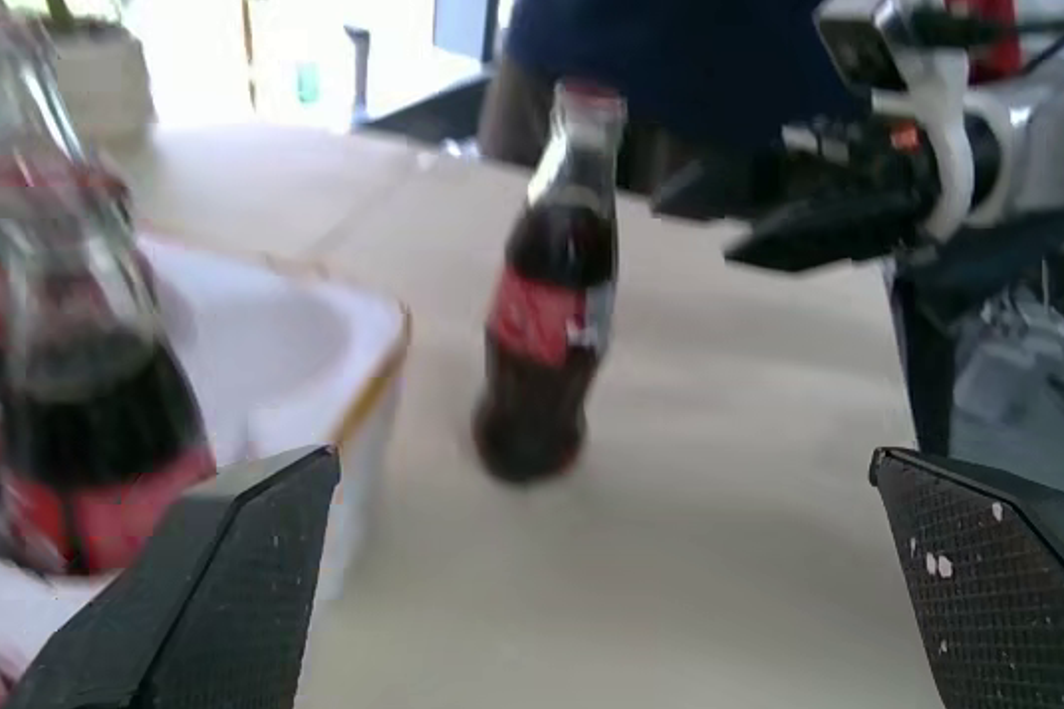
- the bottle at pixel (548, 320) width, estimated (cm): 5
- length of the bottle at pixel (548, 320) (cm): 17
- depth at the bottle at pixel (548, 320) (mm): 323
